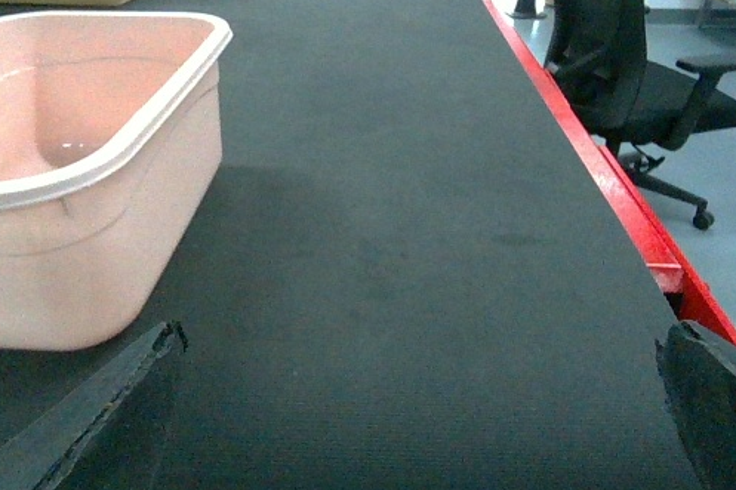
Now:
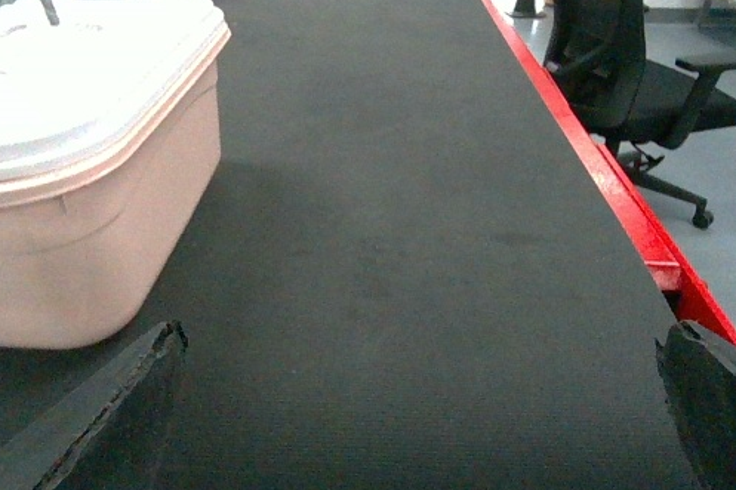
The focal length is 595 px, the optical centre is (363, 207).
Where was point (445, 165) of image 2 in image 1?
[446, 166]
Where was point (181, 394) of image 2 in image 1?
[182, 396]
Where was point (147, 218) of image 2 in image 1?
[148, 219]
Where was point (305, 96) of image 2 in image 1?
[306, 97]
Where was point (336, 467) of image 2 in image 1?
[338, 469]
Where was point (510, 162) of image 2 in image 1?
[511, 163]
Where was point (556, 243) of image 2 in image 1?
[557, 245]
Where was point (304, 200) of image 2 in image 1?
[305, 201]
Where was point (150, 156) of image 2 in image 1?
[151, 157]
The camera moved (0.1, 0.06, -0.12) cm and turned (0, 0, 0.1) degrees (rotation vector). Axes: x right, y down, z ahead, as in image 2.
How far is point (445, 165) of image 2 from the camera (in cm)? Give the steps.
In image 1: (446, 166)
Lens distortion: small
Without the rotation = (446, 166) rotated by (0, 0, -0.1) degrees = (446, 166)
Parallax in x = 446 − 445 = 1 px, too small to triangulate
Depth ≈ 62.5 cm
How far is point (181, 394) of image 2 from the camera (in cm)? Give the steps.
In image 1: (182, 396)
Lens distortion: small
Without the rotation = (182, 396) rotated by (0, 0, -0.1) degrees = (182, 396)
Parallax in y = 396 − 394 = 2 px, too small to triangulate
Depth ≈ 36.7 cm
